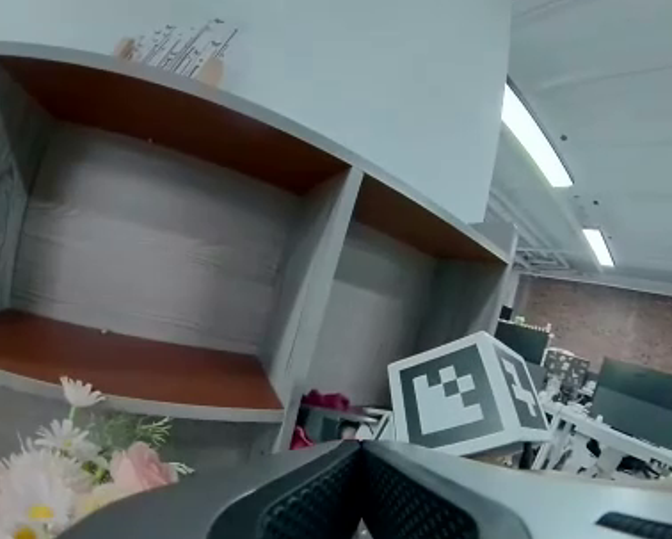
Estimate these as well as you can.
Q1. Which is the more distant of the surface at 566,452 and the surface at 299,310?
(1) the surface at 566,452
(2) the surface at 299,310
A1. 1

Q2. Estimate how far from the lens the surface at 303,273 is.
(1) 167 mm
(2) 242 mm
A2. 2

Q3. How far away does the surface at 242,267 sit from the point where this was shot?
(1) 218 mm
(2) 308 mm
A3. 2

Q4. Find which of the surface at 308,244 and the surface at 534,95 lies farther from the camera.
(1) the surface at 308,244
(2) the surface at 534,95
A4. 2

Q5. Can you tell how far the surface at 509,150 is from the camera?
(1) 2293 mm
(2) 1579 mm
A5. 1

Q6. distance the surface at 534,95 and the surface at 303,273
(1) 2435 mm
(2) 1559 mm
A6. 1

